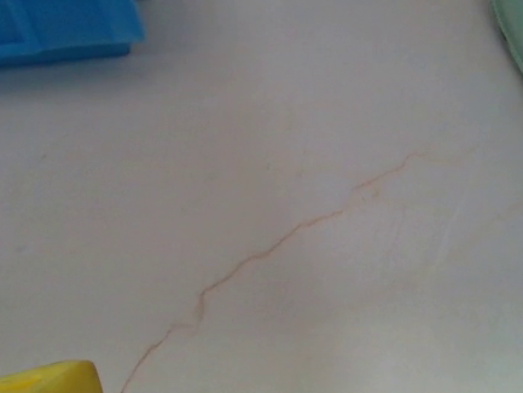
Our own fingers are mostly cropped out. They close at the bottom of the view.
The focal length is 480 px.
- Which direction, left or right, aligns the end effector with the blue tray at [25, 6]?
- left
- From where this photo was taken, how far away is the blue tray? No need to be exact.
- 171 mm
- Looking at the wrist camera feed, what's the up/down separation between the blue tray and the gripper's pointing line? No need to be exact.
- up: 64 mm
